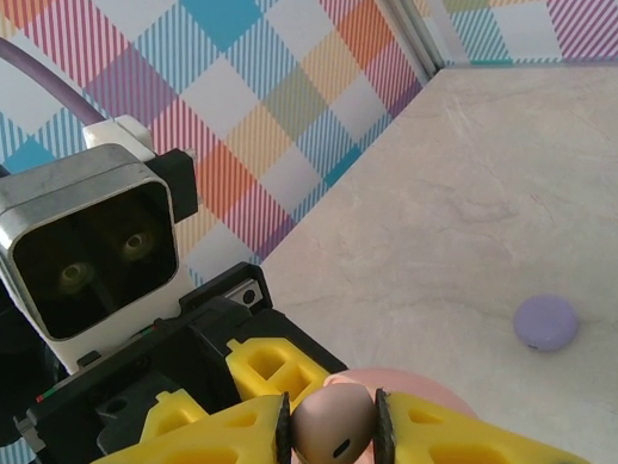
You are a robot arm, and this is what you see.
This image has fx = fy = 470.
What depth does the camera see the round purple case located at [545, 322] at? Round it. Answer: The depth is 0.37 m.
From the camera's point of view, is the worktop located at [569, 169] more than 0.7 m away? Yes or no? Answer: No.
depth from camera for the spot at pixel [165, 164]
Round it. Answer: Its depth is about 0.14 m.
In this picture, how far from the camera is the spot at pixel [34, 90]? Round it. Answer: The spot at pixel [34, 90] sits about 0.59 m away.
Could you estimate how far the spot at pixel [560, 393] is from the camera? Round it. Answer: About 0.35 m from the camera.
Depth ordering question: the spot at pixel [192, 362] in front of the spot at pixel [480, 31] relative to the camera? Yes or no? Answer: Yes.
What's the straight distance from the worktop located at [569, 169] over to the spot at pixel [165, 164]? Round it. Answer: Just about 0.48 m.
